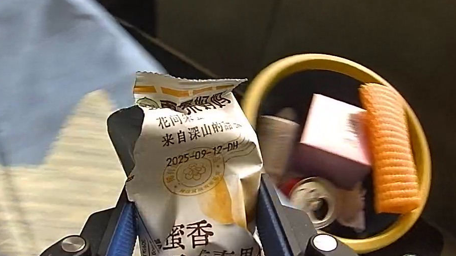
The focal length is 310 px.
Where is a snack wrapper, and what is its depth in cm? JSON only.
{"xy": [199, 181], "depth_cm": 10.0}
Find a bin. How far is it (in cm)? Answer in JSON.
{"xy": [420, 141], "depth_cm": 27.8}
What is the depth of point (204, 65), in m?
1.082
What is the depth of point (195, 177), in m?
0.100
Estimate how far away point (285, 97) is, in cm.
38.2
